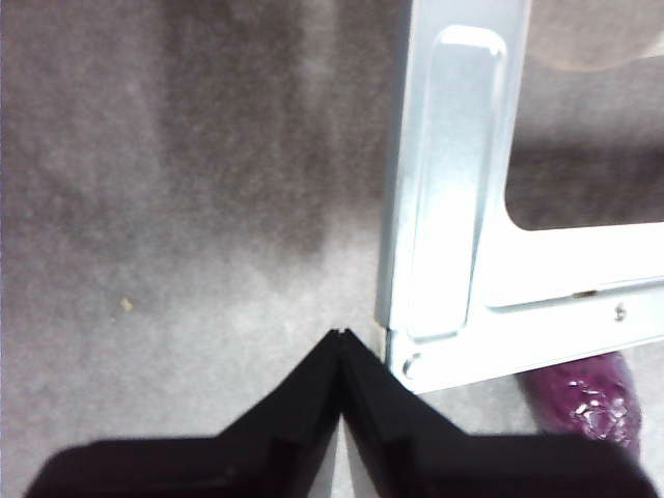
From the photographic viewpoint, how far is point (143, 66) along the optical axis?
0.116 m

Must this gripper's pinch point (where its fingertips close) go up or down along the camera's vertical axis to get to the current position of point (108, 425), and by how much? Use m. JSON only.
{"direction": "down", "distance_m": 0.023}

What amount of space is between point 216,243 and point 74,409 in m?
0.062

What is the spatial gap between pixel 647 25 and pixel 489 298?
13.7 centimetres

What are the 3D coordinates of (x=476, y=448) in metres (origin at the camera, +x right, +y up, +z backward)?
(0.016, -0.023, -0.055)

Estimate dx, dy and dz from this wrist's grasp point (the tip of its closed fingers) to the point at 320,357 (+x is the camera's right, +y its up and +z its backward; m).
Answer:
(-0.006, 0.004, 0.013)

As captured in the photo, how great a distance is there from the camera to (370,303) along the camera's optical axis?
16.7 centimetres

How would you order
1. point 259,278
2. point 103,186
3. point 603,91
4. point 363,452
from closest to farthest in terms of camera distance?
1. point 363,452
2. point 103,186
3. point 259,278
4. point 603,91

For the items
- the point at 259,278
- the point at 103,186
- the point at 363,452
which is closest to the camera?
the point at 363,452

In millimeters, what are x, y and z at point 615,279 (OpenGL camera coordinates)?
(81, -9, -140)

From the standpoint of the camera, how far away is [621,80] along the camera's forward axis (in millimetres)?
181

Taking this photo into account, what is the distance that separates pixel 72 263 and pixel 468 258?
0.331 feet

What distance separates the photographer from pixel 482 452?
0.054 m

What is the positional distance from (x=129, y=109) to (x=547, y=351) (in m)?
0.129

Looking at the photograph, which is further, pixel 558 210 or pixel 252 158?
pixel 558 210

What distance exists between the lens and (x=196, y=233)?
0.440 ft

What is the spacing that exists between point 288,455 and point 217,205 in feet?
0.274

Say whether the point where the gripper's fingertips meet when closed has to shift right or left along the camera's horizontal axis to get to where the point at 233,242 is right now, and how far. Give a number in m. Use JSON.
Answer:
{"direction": "left", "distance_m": 0.032}

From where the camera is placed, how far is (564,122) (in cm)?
17.6

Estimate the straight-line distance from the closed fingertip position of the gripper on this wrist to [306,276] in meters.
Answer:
0.038

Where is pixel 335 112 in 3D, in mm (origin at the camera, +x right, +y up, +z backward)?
(-1, 41, -139)

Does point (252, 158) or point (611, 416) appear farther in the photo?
point (611, 416)

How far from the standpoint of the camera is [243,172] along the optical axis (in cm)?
13.4

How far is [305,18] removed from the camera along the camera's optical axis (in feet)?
0.418

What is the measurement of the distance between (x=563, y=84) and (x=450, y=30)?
0.099 m

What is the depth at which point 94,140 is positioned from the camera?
11.7 centimetres

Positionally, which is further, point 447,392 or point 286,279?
point 447,392
